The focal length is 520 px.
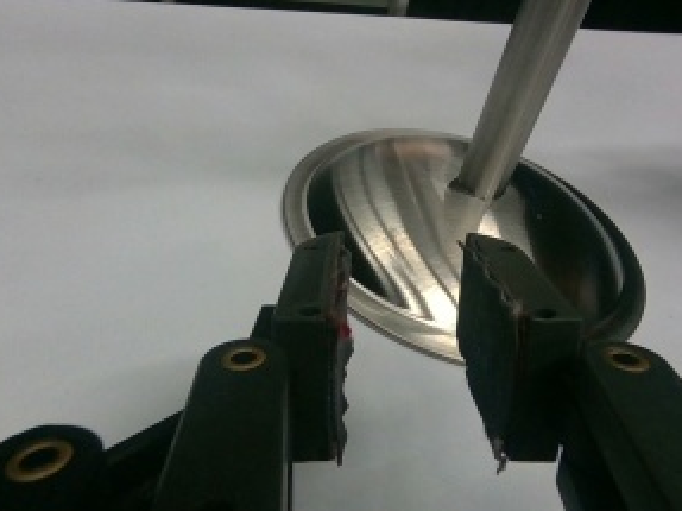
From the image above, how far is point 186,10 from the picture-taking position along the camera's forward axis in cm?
34.8

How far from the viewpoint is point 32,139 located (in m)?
0.207

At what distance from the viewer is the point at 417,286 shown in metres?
0.172

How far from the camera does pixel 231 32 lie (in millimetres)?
332

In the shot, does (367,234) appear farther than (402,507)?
Yes

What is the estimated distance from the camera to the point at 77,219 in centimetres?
17.7

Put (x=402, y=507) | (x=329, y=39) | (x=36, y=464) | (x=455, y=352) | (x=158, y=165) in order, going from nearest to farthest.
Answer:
(x=36, y=464)
(x=402, y=507)
(x=455, y=352)
(x=158, y=165)
(x=329, y=39)

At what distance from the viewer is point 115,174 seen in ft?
0.653

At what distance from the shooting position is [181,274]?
0.166m

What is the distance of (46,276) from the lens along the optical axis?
0.514 feet

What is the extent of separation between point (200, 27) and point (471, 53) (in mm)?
194

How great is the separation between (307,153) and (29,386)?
0.146m

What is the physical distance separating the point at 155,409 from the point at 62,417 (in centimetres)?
2.1

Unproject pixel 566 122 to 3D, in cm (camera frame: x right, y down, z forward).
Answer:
(14.0, -8.2, 31.5)

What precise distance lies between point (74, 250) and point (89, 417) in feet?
0.203

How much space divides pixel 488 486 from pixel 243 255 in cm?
10.4

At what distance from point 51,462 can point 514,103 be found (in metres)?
0.151

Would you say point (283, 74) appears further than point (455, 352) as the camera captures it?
Yes

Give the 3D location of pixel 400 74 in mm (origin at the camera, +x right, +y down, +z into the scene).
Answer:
(38, -115, 328)

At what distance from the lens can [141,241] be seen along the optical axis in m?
0.174

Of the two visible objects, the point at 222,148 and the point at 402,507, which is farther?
the point at 222,148

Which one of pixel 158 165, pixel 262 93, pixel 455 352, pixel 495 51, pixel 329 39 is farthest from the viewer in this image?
pixel 495 51

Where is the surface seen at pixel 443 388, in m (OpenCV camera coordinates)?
(0.030, 0.039, 0.150)
